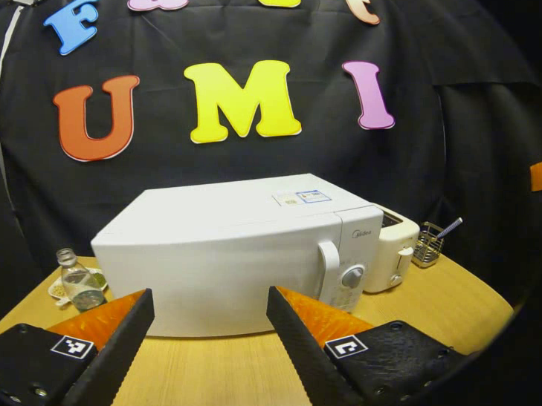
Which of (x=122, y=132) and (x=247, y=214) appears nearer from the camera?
(x=247, y=214)

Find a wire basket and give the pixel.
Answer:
[427, 250]

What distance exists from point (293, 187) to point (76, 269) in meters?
0.391

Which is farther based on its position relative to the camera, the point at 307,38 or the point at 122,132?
the point at 307,38

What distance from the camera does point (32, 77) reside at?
1.174ft

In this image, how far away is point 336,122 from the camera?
707mm

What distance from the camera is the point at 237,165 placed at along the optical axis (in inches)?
26.16

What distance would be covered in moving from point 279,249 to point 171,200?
0.735 feet

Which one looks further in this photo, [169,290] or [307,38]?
[307,38]

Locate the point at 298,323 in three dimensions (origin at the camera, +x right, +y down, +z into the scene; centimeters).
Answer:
(1.8, 7.0, 10.9)

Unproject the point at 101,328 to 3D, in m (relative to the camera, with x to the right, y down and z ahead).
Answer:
(-0.076, 0.073, 0.078)

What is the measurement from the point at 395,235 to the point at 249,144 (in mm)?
475

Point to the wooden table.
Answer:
(433, 296)

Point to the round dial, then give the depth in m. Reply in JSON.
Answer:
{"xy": [352, 277], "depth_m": 0.326}

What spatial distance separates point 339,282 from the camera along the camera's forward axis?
0.325 metres

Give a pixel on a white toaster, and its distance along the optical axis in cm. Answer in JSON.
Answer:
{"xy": [392, 254], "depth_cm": 39.3}

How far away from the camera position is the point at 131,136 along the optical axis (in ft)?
1.805

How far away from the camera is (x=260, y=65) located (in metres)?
0.621

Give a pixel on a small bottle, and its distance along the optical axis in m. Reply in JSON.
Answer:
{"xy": [78, 283], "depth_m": 0.235}

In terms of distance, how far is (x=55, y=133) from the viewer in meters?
0.457

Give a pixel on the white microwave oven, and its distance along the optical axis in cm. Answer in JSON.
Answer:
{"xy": [225, 251], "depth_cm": 25.9}

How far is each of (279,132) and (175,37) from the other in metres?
0.480

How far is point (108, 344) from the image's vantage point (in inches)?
2.61
